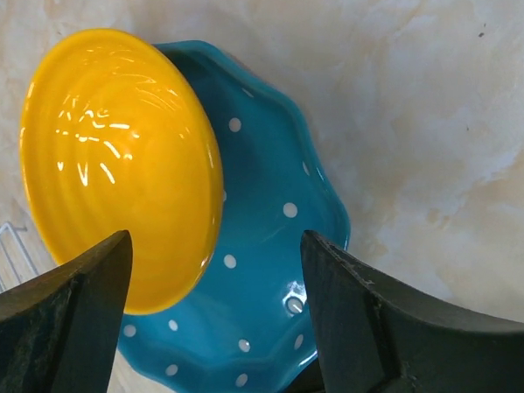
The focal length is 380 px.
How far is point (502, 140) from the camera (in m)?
0.136
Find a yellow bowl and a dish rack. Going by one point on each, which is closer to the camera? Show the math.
Yellow bowl: pixel (122, 160), depth: about 20.7 cm
Dish rack: pixel (14, 270), depth: about 34.4 cm
Comparison: 20.7 < 34.4
Answer: yellow bowl
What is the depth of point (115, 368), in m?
0.293
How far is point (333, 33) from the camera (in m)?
0.161
